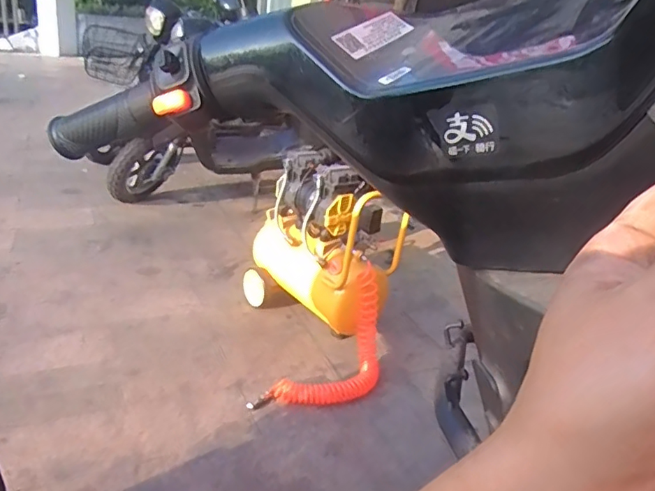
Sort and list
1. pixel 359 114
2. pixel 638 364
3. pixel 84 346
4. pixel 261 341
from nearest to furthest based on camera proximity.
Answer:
1. pixel 638 364
2. pixel 359 114
3. pixel 84 346
4. pixel 261 341

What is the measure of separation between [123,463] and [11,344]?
0.539 meters

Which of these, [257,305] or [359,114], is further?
[257,305]

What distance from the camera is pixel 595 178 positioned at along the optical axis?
0.785ft

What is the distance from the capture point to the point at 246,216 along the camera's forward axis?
248.5 centimetres

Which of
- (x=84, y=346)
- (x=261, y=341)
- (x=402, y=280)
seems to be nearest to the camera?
(x=84, y=346)

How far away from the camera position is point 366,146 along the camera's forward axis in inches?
12.61

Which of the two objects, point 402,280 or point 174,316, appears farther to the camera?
point 402,280

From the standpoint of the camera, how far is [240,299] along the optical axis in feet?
5.993

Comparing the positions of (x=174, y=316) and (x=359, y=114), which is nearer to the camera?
(x=359, y=114)

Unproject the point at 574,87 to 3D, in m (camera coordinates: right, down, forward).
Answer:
(0.107, -0.069, 0.231)

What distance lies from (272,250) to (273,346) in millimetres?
350

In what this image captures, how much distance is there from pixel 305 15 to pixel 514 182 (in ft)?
0.576

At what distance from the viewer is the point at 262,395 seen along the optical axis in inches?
55.60

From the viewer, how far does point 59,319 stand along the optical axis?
1592mm

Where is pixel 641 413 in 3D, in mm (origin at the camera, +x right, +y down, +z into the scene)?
(85, 45, 144)

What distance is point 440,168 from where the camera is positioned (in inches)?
11.18

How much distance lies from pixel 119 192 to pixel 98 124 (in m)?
2.184

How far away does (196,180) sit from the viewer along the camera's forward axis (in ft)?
9.030

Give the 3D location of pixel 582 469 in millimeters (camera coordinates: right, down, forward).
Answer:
(73, 64, 153)

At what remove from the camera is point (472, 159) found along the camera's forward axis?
0.882 ft

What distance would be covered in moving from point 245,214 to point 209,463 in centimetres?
145.5

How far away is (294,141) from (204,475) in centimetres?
184.9
